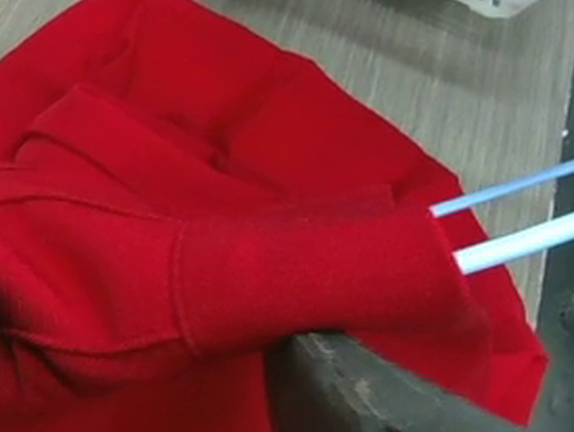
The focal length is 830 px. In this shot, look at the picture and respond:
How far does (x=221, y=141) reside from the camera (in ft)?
1.42

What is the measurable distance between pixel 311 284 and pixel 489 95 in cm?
42.1

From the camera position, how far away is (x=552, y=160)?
0.51 meters

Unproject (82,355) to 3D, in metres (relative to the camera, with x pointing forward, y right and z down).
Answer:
(0.138, -0.035, 0.024)

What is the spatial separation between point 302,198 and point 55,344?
292mm

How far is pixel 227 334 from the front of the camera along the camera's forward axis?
134 millimetres

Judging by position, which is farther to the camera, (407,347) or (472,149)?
(472,149)

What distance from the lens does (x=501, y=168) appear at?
0.50 meters

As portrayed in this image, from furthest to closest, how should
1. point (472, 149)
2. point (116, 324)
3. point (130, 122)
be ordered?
point (472, 149) → point (130, 122) → point (116, 324)

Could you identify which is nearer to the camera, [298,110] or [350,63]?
[298,110]

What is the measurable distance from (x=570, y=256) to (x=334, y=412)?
41.8cm

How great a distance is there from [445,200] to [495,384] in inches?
3.95

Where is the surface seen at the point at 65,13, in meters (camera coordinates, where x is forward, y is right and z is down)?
(0.445, -0.123, -0.113)

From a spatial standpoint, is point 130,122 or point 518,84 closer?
point 130,122

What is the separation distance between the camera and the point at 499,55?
54.6cm

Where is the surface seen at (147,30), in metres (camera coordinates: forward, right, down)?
(0.449, -0.077, -0.103)

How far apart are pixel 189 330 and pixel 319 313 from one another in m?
0.02

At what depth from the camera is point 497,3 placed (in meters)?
0.54

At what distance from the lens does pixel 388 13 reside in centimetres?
53.9

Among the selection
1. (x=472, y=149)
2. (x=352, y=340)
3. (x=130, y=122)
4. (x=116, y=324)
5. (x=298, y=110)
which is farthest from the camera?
(x=472, y=149)

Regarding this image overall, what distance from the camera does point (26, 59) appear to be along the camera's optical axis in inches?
16.69

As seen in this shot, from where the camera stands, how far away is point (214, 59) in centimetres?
45.7

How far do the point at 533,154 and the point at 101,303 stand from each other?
0.41m
